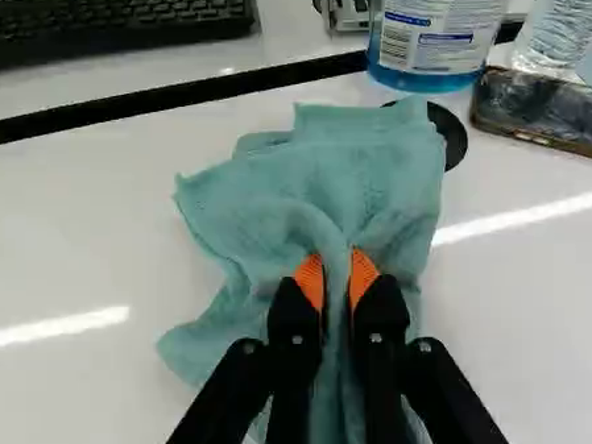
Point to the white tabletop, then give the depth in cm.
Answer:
[58,243], 25.2 cm

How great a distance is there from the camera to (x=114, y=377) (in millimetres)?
202

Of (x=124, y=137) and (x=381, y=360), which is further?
(x=124, y=137)

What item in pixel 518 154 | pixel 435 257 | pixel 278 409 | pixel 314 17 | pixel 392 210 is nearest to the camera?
pixel 278 409

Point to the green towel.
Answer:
[277,202]

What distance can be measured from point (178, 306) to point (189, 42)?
0.289 metres

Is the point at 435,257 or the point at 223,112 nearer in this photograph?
the point at 435,257

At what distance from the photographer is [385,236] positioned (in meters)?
0.169

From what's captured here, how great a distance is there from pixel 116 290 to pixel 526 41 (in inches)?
15.91

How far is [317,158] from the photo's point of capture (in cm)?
18.7

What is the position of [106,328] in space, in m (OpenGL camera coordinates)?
(-0.120, -0.068, -0.218)

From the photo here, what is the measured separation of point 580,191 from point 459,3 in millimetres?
175

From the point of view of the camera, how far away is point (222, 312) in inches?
7.59

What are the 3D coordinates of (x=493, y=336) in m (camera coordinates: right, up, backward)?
(0.124, -0.072, -0.185)

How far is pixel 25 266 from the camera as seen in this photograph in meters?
0.245

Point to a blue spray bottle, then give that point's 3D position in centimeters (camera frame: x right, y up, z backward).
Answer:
(435, 5), at (10.4, 16.3, -22.0)

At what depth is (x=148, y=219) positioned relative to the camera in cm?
25.5

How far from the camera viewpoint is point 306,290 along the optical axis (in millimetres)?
136

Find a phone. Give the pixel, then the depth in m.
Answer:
[572,121], 0.242 m

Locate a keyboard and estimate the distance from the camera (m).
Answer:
(83, 13), 0.342 m

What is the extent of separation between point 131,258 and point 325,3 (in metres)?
0.292

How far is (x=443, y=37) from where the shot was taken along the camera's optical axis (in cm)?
23.8
